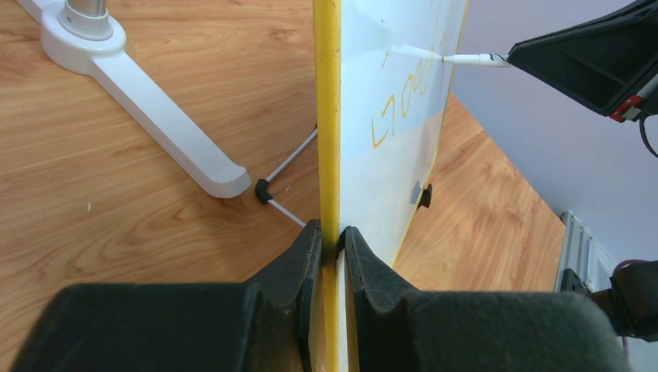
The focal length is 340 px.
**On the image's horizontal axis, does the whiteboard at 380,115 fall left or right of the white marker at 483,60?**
Left

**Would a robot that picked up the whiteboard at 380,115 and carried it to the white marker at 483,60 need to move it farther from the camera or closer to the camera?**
Farther

